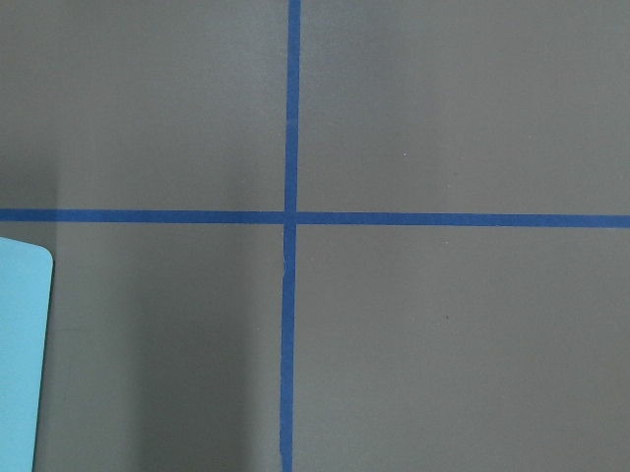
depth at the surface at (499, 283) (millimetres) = 365
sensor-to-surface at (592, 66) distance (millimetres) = 378
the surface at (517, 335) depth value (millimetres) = 363
